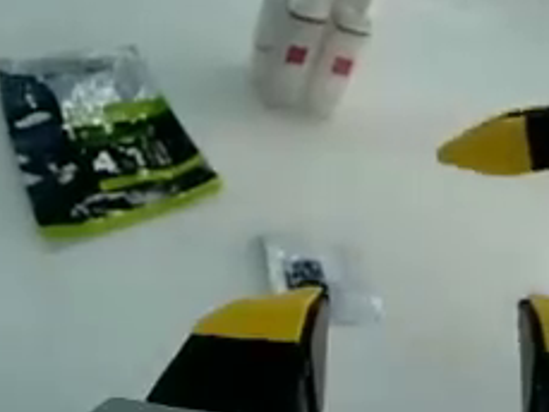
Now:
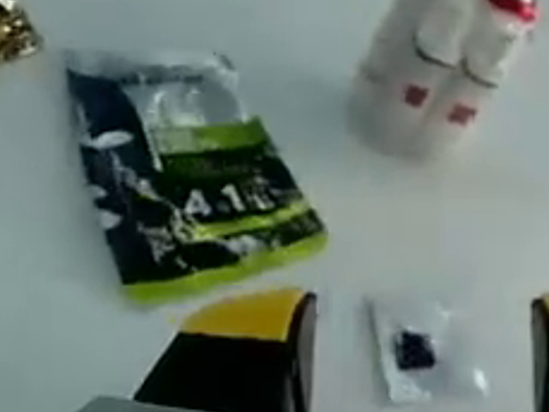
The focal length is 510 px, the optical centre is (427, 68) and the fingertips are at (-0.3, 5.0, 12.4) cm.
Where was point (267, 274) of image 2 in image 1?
[171, 216]
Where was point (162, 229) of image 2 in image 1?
[76, 185]
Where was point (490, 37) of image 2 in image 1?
out of view
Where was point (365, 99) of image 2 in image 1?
[260, 68]
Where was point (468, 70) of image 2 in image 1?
[339, 23]
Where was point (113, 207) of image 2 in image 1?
[35, 170]
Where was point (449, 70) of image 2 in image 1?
[321, 25]
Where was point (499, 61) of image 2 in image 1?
[366, 10]
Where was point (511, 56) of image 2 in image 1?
[376, 4]
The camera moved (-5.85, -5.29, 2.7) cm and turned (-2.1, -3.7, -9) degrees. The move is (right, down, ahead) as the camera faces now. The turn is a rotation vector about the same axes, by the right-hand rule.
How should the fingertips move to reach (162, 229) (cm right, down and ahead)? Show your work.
Match in image 1: (76, 185)
Lens distortion: too large to triangulate
Depth by eye ≈ 21.5 cm
Right of the camera ≈ -12.9 cm
Down from the camera ≈ 7.9 cm
Offset = (right, down, depth) - fingertips = (-12.9, 7.9, 21.5) - (-0.3, 5.0, 12.4) = (-12.6, 2.9, 9.1) cm
Would the fingertips close on that exact spot? no
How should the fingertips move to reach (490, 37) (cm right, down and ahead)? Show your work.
Match in image 1: out of view, so can't triangulate
Depth by eye ≈ 32.0 cm
Right of the camera = (x - centre x) × depth / focal length = (490 - 427) × 32.0 / 510 = 4.0 cm
Down from the camera = (y - centre y) × depth / focal length = (37 - 68) × 32.0 / 510 = -1.9 cm
Offset = (right, down, depth) - fingertips = (4.0, -1.9, 32.0) - (-0.3, 5.0, 12.4) = (4.3, -6.9, 19.6) cm
Would the fingertips close on that exact spot? no
